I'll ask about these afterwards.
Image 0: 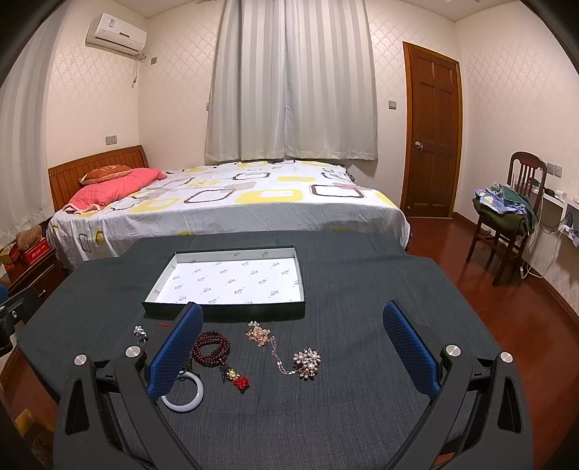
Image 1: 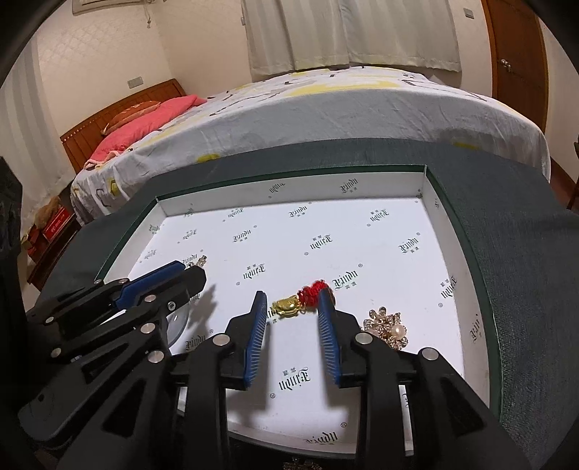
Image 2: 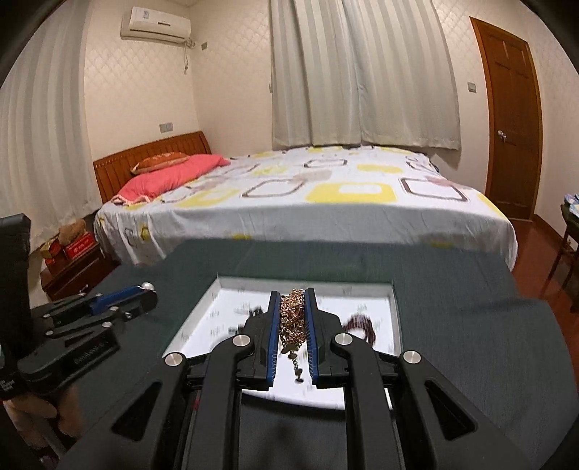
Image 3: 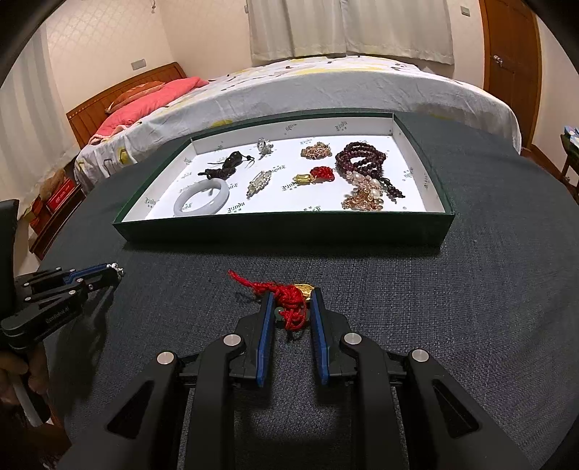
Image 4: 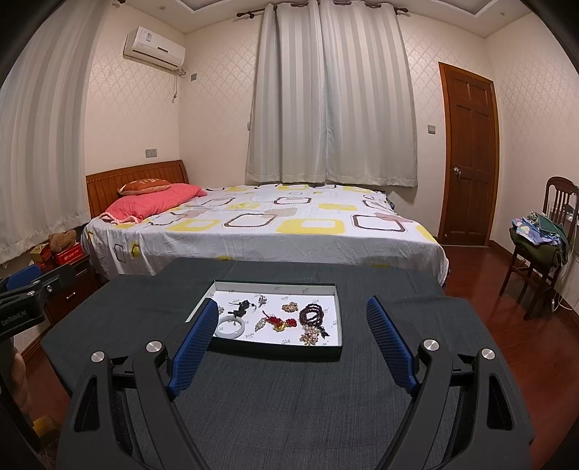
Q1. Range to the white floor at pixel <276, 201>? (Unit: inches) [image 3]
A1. 8.3 inches from the camera.

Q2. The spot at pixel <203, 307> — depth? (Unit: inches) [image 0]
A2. Its depth is about 14.4 inches.

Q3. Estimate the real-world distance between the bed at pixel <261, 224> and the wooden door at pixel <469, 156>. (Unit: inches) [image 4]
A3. Just about 91.0 inches.

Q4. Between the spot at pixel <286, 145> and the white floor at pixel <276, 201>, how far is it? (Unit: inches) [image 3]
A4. Estimated: 5.0 inches.

